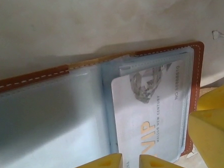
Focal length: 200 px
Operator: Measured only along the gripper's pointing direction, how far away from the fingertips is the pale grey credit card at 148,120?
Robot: About 1.7 inches along the axis.
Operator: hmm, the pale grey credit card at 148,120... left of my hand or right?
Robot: From what I can see, right.
